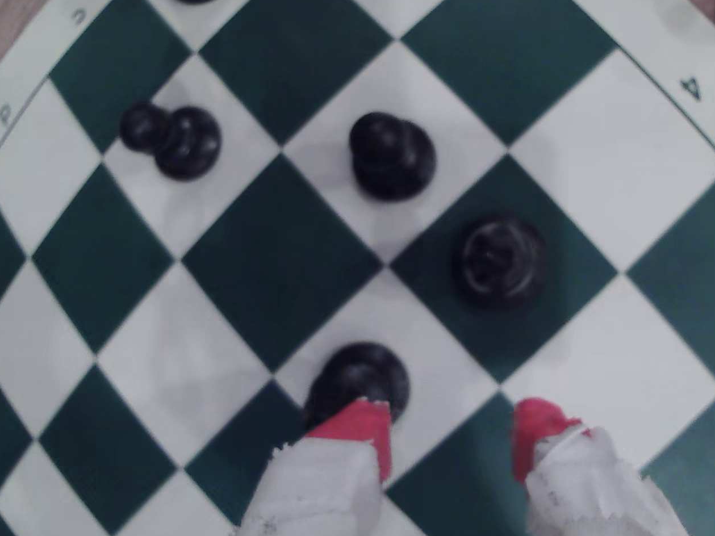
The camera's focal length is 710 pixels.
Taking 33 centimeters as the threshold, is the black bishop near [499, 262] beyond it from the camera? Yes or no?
no
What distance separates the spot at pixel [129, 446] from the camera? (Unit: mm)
Maybe 171 millimeters.
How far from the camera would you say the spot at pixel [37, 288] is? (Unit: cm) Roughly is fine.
18 centimeters or so.
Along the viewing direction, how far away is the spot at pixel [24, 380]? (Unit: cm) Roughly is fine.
Maybe 18 centimeters.
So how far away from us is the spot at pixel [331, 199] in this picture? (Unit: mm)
Roughly 160 millimeters.
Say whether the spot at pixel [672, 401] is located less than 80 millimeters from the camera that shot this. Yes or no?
no
